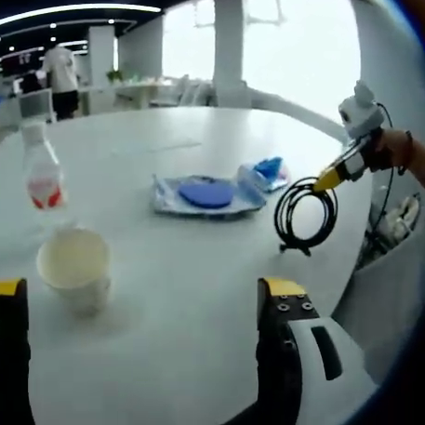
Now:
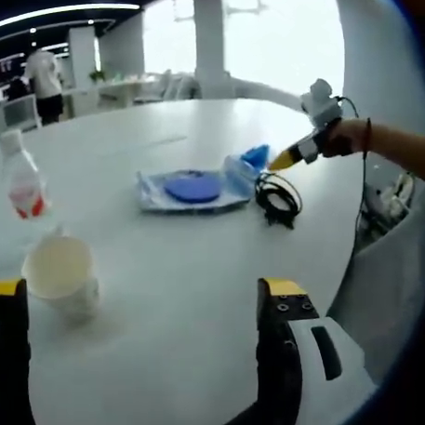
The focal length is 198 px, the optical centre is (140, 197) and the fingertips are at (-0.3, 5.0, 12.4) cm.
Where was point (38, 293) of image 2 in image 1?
[51, 282]
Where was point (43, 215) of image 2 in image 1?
[58, 207]
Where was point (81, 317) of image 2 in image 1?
[90, 310]
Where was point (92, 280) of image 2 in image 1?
[107, 273]
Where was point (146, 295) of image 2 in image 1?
[155, 293]
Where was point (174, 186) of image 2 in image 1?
[188, 190]
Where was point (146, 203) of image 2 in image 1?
[159, 205]
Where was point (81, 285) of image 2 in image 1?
[94, 277]
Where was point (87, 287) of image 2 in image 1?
[100, 280]
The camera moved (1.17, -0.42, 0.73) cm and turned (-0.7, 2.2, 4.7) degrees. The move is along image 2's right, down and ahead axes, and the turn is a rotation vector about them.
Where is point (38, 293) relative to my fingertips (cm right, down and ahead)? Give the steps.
Match in image 1: (51, 282)
Lens distortion: too large to triangulate
Depth ~ 13.6 cm
Right of the camera ~ -8.6 cm
Down from the camera ~ 8.1 cm
From the fingertips = (right, down, depth) - fingertips = (-8.6, 8.1, 13.6) - (-0.3, 5.0, 12.4) = (-8.3, 3.1, 1.2) cm
Would the fingertips close on that exact spot? no
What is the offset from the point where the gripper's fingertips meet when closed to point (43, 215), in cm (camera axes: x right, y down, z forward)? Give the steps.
Match in image 1: (58, 207)
Lens distortion: too large to triangulate
Depth ~ 24.5 cm
Right of the camera ~ -13.2 cm
Down from the camera ~ 2.4 cm
From the fingertips = (right, down, depth) - fingertips = (-13.2, 2.4, 24.5) - (-0.3, 5.0, 12.4) = (-12.9, -2.6, 12.1) cm
Would the fingertips close on that exact spot? no
